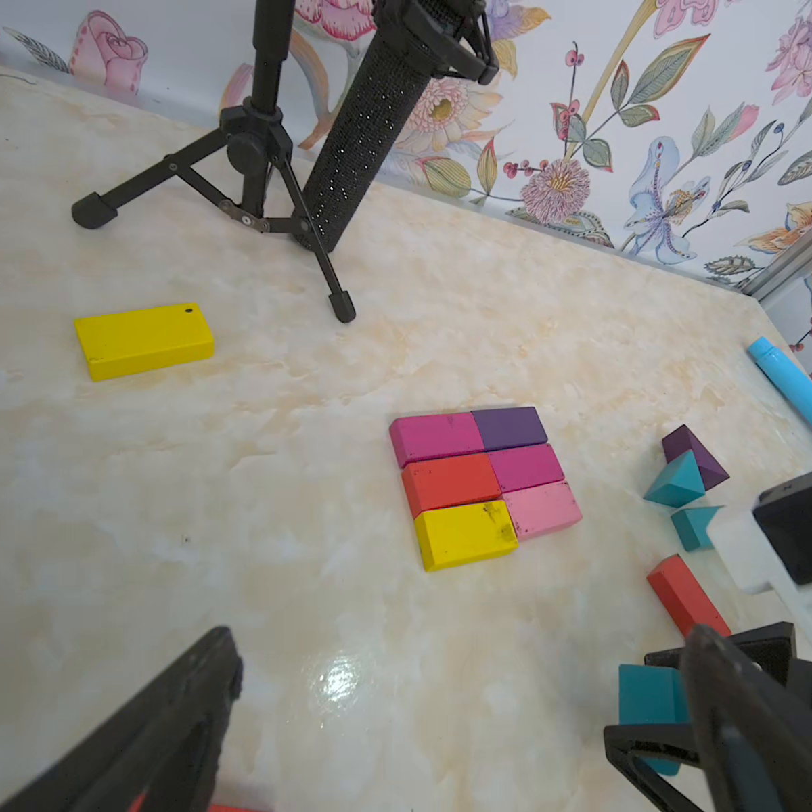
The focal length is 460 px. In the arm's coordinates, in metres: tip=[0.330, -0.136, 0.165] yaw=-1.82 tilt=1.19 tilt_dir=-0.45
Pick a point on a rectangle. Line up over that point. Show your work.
Rectangle: at (526, 466)
Spot straight below the gripper: (312, 727)
Error right in the image ≈ 0.117 m
Error up in the image ≈ 0.146 m
Image right, in the arm's axes = (cos(yaw), sin(yaw)) = (cos(-1.82), sin(-1.82)) = (-0.247, -0.969)
Image up, in the arm's axes = (-sin(yaw), cos(yaw)) = (0.969, -0.247)
Move = error right * image right + error up * image up = 0.117 * (-0.247, -0.969) + 0.146 * (0.969, -0.247) = (0.113, -0.149) m
Target = tip + move = (0.330, -0.136) + (0.113, -0.149) = (0.443, -0.285) m
Distance to move = sqrt(0.113^2 + (-0.149)^2) = 0.187 m
Lined up already (within 0.02 m)? 0.187 >= 0.02, so no
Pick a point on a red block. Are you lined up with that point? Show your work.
Red block: at (453, 480)
Spot straight below the gripper: (312, 727)
Error right in the image ≈ 0.060 m
Error up in the image ≈ 0.122 m
Image right, in the arm's axes = (cos(yaw), sin(yaw)) = (cos(-1.82), sin(-1.82)) = (-0.247, -0.969)
Image up, in the arm's axes = (-sin(yaw), cos(yaw)) = (0.969, -0.247)
Move = error right * image right + error up * image up = 0.060 * (-0.247, -0.969) + 0.122 * (0.969, -0.247) = (0.103, -0.088) m
Target = tip + move = (0.330, -0.136) + (0.103, -0.088) = (0.433, -0.224) m
Distance to move = sqrt(0.103^2 + (-0.088)^2) = 0.135 m
Lined up (within 0.02 m)? 0.135 >= 0.02, so no
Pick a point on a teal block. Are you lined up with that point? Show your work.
Teal block: at (679, 486)
Spot straight below the gripper: (312, 727)
Error right in the image ≈ 0.253 m
Error up in the image ≈ 0.155 m
Image right, in the arm's axes = (cos(yaw), sin(yaw)) = (cos(-1.82), sin(-1.82)) = (-0.247, -0.969)
Image up, in the arm's axes = (-sin(yaw), cos(yaw)) = (0.969, -0.247)
Move = error right * image right + error up * image up = 0.253 * (-0.247, -0.969) + 0.155 * (0.969, -0.247) = (0.088, -0.283) m
Target = tip + move = (0.330, -0.136) + (0.088, -0.283) = (0.418, -0.419) m
Distance to move = sqrt(0.088^2 + (-0.283)^2) = 0.296 m
Lined up (within 0.02 m)? 0.296 >= 0.02, so no
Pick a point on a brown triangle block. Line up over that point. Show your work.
Brown triangle block: at (679, 441)
Spot straight below the gripper: (312, 727)
Error right in the image ≈ 0.283 m
Error up in the image ≈ 0.209 m
Image right, in the arm's axes = (cos(yaw), sin(yaw)) = (cos(-1.82), sin(-1.82)) = (-0.247, -0.969)
Image up, in the arm's axes = (-sin(yaw), cos(yaw)) = (0.969, -0.247)
Move = error right * image right + error up * image up = 0.283 * (-0.247, -0.969) + 0.209 * (0.969, -0.247) = (0.133, -0.326) m
Target = tip + move = (0.330, -0.136) + (0.133, -0.326) = (0.463, -0.462) m
Distance to move = sqrt(0.133^2 + (-0.326)^2) = 0.352 m
Lined up already (within 0.02 m)? 0.352 >= 0.02, so no
